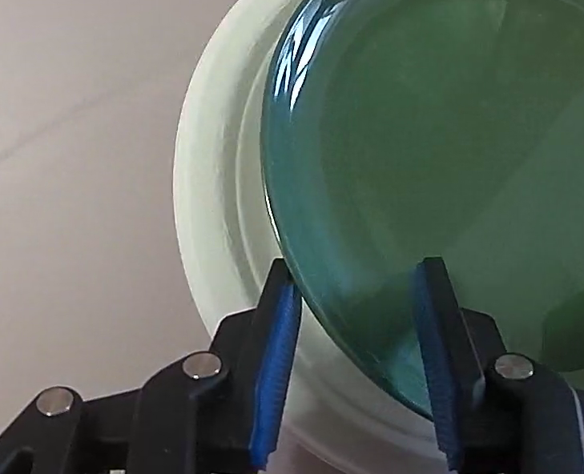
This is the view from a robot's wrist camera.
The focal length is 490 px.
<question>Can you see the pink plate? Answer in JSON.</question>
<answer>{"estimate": false}</answer>
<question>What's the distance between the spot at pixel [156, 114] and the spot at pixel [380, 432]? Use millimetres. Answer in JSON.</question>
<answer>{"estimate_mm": 128}</answer>
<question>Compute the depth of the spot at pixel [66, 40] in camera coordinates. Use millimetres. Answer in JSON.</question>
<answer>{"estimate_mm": 166}</answer>
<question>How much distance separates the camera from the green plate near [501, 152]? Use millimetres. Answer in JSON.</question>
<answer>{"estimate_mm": 137}</answer>
